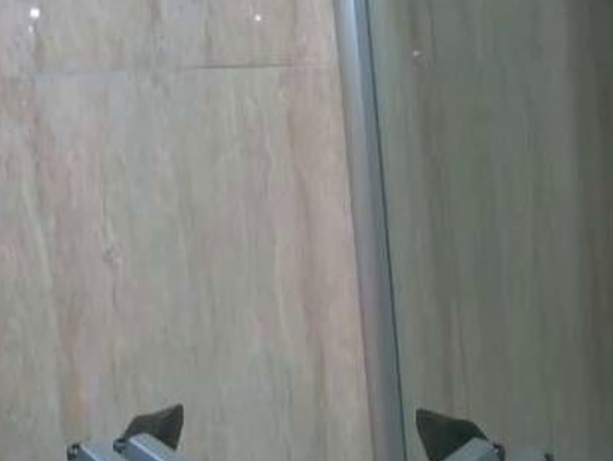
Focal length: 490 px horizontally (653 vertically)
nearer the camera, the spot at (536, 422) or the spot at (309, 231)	The spot at (536, 422).
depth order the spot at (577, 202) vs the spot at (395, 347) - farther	The spot at (395, 347).
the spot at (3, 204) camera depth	51.3 centimetres.
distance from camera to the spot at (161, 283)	59.7 centimetres.
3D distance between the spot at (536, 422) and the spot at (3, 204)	61.3 centimetres.
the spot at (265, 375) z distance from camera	66.5 centimetres.
